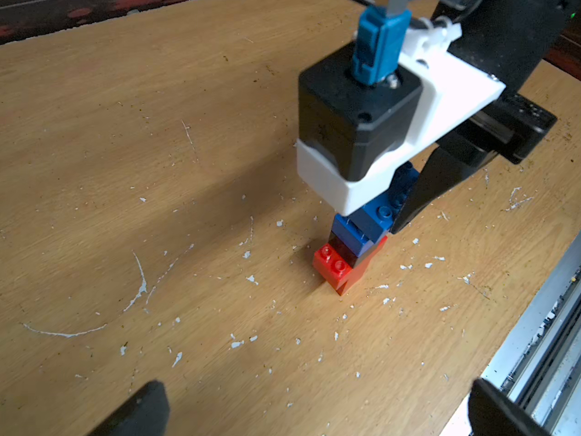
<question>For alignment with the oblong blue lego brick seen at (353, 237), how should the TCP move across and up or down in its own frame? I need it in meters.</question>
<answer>0.034 meters to the right, then 0.028 meters down.</answer>
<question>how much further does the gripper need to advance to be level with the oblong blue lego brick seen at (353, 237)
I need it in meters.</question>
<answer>0.137 meters.</answer>
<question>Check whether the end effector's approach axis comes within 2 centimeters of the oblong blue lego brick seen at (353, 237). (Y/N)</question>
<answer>N.</answer>
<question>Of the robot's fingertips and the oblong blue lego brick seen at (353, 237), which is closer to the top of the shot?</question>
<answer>The oblong blue lego brick seen at (353, 237).</answer>
